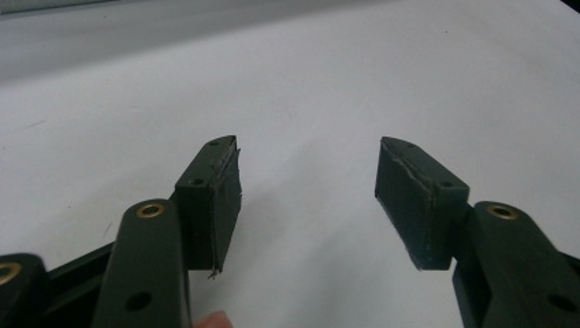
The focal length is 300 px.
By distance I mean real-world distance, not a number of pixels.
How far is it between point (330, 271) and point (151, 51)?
143 millimetres

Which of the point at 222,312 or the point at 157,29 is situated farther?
the point at 157,29

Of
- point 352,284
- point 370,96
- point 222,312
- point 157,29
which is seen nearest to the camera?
point 222,312

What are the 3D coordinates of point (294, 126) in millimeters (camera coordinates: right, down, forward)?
(3, -20, 159)

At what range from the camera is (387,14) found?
0.259m

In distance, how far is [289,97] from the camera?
16.9 cm

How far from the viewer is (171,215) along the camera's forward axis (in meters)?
0.069

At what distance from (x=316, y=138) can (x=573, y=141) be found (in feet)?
0.773

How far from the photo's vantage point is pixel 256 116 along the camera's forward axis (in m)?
0.155

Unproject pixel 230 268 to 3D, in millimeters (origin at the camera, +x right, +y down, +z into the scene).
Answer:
(-22, 40, 112)

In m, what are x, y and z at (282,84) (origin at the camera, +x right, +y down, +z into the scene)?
(-0.004, -0.047, 0.174)

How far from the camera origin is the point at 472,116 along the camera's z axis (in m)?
0.217

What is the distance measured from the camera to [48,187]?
0.108 metres

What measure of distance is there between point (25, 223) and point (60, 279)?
58mm

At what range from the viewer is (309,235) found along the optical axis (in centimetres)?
12.9

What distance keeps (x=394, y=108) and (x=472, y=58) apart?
0.447 feet

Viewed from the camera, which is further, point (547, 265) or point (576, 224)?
point (576, 224)

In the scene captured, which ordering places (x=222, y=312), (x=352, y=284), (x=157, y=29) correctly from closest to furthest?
1. (x=222, y=312)
2. (x=352, y=284)
3. (x=157, y=29)

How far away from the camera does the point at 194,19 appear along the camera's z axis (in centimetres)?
18.0

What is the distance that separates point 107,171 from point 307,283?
0.092 meters

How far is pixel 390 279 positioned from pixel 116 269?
4.38 inches

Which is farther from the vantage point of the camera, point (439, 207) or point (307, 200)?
point (307, 200)

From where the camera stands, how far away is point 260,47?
7.30 inches
